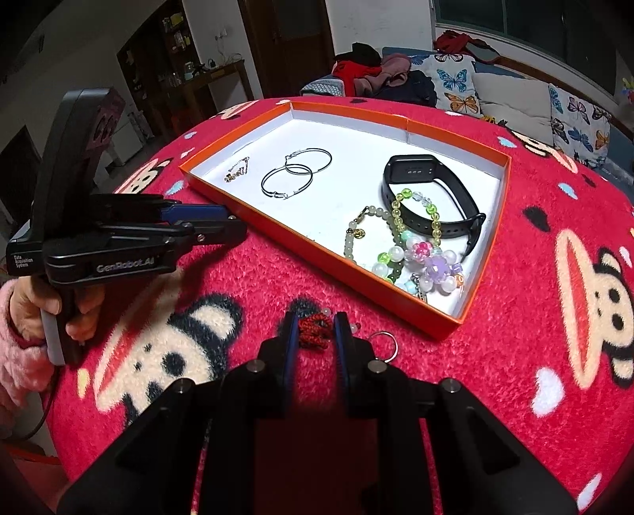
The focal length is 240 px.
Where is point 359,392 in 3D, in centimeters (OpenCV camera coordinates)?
(1.3, 4.1, 6.6)

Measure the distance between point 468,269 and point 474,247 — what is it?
0.020 m

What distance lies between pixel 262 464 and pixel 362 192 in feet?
0.664

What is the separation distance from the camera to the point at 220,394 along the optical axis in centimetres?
5.9

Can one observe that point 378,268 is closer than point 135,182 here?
Yes

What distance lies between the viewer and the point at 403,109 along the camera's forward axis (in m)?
0.317

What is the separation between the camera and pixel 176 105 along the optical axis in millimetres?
1916

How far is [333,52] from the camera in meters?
1.468

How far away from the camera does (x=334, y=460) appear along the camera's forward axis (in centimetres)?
8.8

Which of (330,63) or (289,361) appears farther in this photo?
(330,63)

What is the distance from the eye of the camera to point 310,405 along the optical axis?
0.108m

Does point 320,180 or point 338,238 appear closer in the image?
point 338,238

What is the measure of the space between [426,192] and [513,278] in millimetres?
100

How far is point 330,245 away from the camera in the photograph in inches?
6.53

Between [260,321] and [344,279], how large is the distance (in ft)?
0.183

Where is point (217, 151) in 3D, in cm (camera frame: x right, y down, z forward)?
(-12.5, -13.4, 26.4)

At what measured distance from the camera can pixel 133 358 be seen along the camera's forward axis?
131 mm

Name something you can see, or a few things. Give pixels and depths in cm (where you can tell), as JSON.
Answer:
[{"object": "red braided cord", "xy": [315, 332]}, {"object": "black band", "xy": [432, 198]}, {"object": "red plush cloth", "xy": [515, 317], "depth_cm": 11.4}, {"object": "small metal ring", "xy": [382, 344]}]
